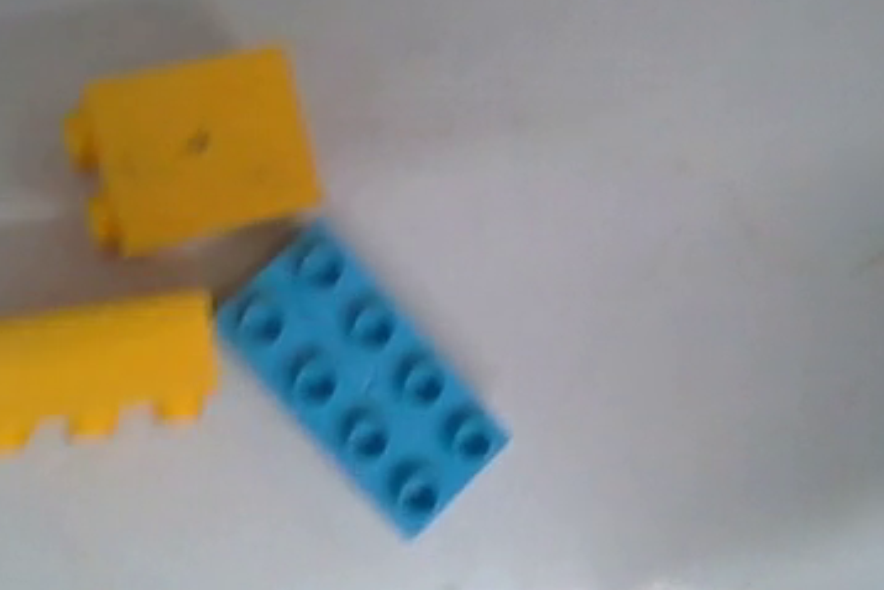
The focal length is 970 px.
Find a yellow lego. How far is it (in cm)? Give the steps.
Position in the image: (201, 149)
Opposite edges: (99, 173), (302, 120)
Span in pixels = sqrt((302 - 99)^2 + (173 - 120)^2) = 210 px
Physical span: about 3.8 cm
Distance = focal length * physical span / span in pixels = 970 * 3.8 / 210 = 17.6 cm
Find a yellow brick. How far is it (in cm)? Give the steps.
Position in the image: (75, 364)
Opposite edges: (69, 308), (89, 435)
Span in pixels = sqrt((89 - 69)^2 + (435 - 308)^2) = 129 px
Physical span: about 2.4 cm
Distance = focal length * physical span / span in pixels = 970 * 2.4 / 129 = 18.0 cm
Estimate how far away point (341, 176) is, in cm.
21.8
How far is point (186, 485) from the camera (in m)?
0.209
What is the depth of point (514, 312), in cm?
23.1
